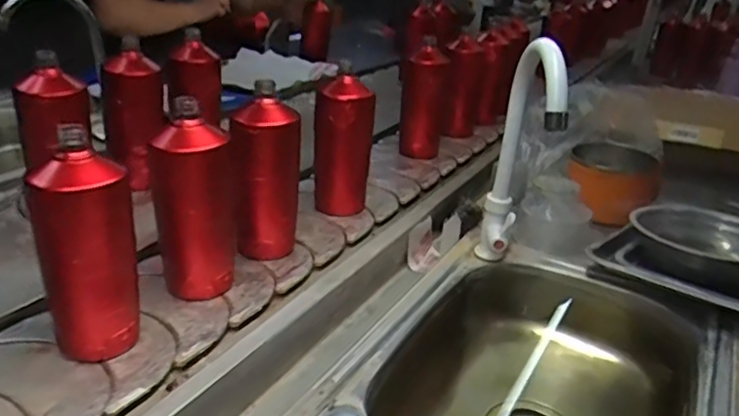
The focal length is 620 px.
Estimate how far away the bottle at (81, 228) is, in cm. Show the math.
Opposite edges: (68, 124), (106, 360)
Real size ≈ 21.5 cm
Apparent size = √((106 - 68)² + (360 - 124)²) = 239 px
Distance = focal length · real size / apparent size = 620 · 21.5 / 239 = 55.8 cm
